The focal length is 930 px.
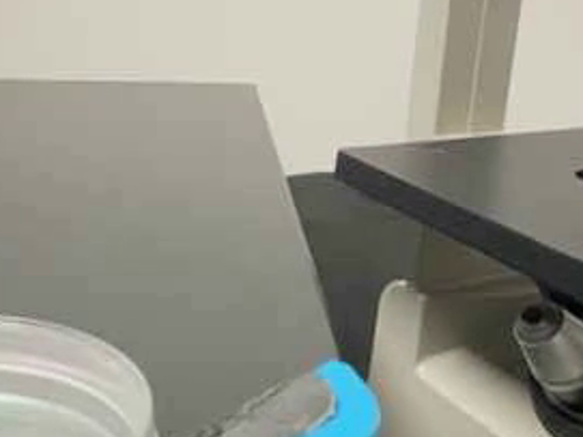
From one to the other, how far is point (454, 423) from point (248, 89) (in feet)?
1.048

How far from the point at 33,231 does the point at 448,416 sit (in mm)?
175

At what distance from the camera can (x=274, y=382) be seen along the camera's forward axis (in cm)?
22.9

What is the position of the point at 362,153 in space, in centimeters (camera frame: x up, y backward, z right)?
(2.4, -35.9, 2.7)

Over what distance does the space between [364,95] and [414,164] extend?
767 mm

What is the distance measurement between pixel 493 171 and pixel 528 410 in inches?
3.56

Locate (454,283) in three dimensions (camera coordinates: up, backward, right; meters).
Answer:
(-0.027, -0.391, 0.068)

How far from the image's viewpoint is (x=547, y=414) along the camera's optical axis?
1.084ft

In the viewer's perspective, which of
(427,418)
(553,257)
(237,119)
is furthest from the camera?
(237,119)

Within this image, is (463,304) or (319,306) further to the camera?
(463,304)

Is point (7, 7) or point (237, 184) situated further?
point (7, 7)

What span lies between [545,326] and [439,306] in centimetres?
8.9

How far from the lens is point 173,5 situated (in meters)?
1.053

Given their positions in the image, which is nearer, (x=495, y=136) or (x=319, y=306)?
(x=319, y=306)

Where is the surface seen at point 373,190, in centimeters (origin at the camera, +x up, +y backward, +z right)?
(1.0, -34.3, 3.0)

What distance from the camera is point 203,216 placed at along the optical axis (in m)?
0.357

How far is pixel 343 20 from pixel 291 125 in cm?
13.2

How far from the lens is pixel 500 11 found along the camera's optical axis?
421 millimetres

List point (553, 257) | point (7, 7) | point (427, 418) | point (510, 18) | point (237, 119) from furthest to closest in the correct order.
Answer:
point (7, 7) > point (237, 119) > point (510, 18) > point (427, 418) > point (553, 257)

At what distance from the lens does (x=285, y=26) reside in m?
1.071

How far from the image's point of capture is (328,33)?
1078 millimetres

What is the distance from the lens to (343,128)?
3.645 feet

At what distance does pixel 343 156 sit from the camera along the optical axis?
36.0 centimetres
